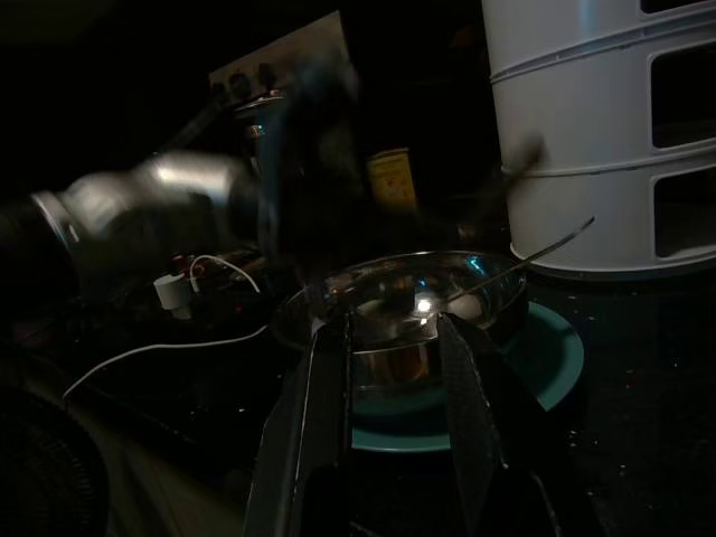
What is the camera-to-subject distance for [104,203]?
0.261 meters

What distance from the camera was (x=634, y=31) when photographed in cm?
34.9

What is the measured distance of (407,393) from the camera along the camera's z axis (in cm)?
23.4

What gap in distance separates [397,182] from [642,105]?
14.96 inches

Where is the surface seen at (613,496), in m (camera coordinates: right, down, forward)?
(0.114, 0.109, 0.201)

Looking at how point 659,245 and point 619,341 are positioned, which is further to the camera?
point 659,245

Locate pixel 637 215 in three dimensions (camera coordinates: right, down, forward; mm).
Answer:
(242, -35, 392)

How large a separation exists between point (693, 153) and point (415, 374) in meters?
0.319

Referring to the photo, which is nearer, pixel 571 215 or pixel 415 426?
pixel 415 426

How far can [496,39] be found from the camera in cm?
44.5

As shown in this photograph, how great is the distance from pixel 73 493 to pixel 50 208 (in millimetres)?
500

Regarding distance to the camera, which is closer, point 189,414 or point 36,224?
point 36,224

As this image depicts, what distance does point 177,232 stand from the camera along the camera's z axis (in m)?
0.277

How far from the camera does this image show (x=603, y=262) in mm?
414

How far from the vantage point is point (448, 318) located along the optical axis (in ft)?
0.335

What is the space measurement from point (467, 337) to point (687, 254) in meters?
0.405

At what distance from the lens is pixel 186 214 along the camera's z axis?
273 millimetres

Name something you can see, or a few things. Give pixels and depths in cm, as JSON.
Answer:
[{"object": "bowl", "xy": [403, 295], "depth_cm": 33.1}]
